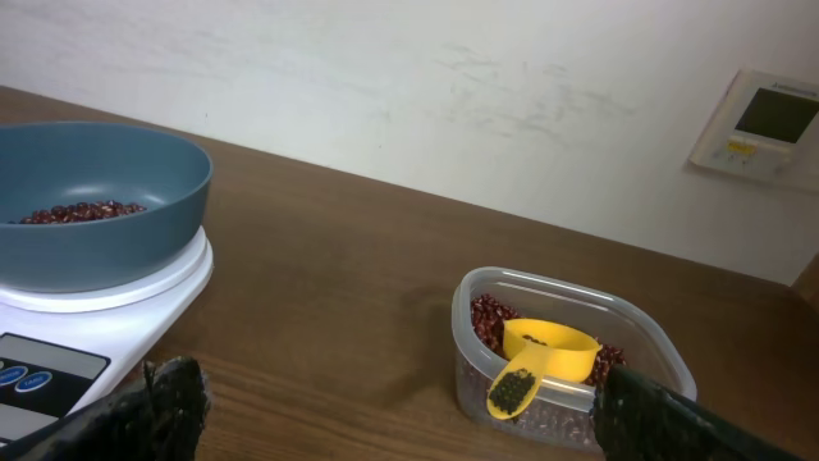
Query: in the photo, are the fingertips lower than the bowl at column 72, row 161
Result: Yes.
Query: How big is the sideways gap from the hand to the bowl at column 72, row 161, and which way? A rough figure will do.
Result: The arm's lateral step to align the jaws with the bowl at column 72, row 161 is 28 cm to the left.
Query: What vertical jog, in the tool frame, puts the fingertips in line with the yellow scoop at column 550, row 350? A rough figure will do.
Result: The up/down move of the end effector in its own frame that lines it up with the yellow scoop at column 550, row 350 is 11 cm down.
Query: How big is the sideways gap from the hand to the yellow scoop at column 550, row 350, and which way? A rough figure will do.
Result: The arm's lateral step to align the jaws with the yellow scoop at column 550, row 350 is 9 cm to the right.
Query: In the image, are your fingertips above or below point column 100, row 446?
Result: The fingertips appear above point column 100, row 446 in the image.
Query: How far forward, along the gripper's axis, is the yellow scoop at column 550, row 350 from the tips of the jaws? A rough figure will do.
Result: Counting only the direction the gripper points, the yellow scoop at column 550, row 350 is ahead of the jaw tips by 14 cm.
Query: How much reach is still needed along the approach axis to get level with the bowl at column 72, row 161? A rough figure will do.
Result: In the pointing direction, the distance still to close between the jaws and the bowl at column 72, row 161 is 26 cm.
